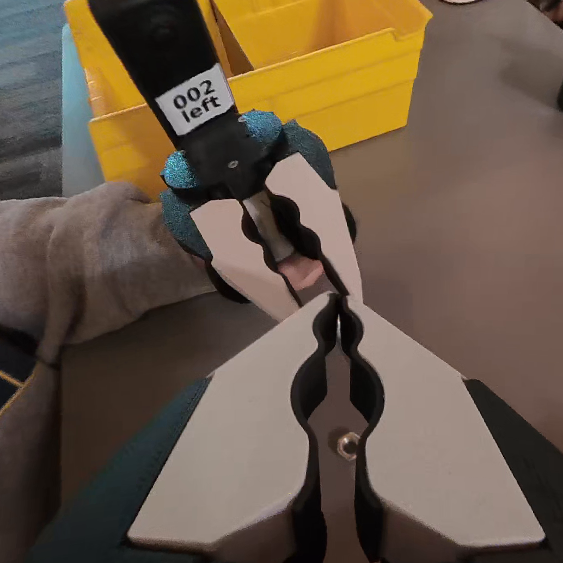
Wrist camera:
Query: Compute the norm of the vector from the spot at (x=104, y=234) to the spot at (x=5, y=549). (in centimeters)
Result: 20.4 cm
Query: the spot at (x=413, y=519) vs the table at (x=553, y=294), which is further away
Result: The table at (x=553, y=294)
Query: For this image, determine the depth of the spot at (x=77, y=138). (in centimeters)
Result: 54.7 cm
Query: When you look at this photo, can you tell me which of the two, the spot at (x=205, y=245) or the spot at (x=5, y=549), is positioned farther away from the camera that took it?
Result: The spot at (x=5, y=549)
Query: Am I right that the spot at (x=236, y=188) is closer to the camera than the spot at (x=104, y=234), or not?
Result: Yes
Query: What is the distance between the camera and the spot at (x=10, y=176)? (in centimeters)
Result: 174.1 cm
